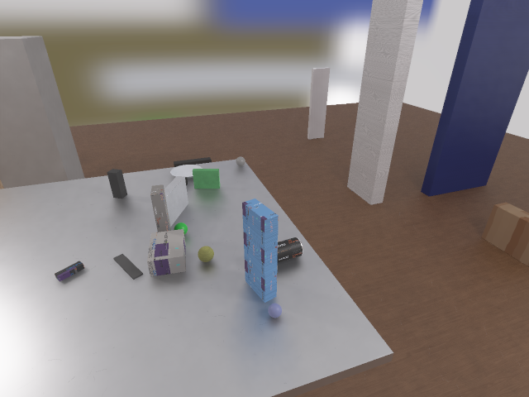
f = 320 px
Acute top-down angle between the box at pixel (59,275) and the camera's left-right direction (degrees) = 53
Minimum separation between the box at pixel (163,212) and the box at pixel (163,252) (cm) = 0.9
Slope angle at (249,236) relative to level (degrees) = 90
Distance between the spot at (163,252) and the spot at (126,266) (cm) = 11.2
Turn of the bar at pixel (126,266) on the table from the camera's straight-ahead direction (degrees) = 46
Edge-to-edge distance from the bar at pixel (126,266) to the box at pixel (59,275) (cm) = 7.0
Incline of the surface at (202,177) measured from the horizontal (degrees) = 90
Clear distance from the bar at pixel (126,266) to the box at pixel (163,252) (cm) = 1.9
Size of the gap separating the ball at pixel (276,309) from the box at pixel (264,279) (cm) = 2.7
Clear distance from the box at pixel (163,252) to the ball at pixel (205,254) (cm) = 3.4
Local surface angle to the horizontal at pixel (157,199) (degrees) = 90
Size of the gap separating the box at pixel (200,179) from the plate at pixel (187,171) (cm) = 6.7
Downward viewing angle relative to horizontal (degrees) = 29
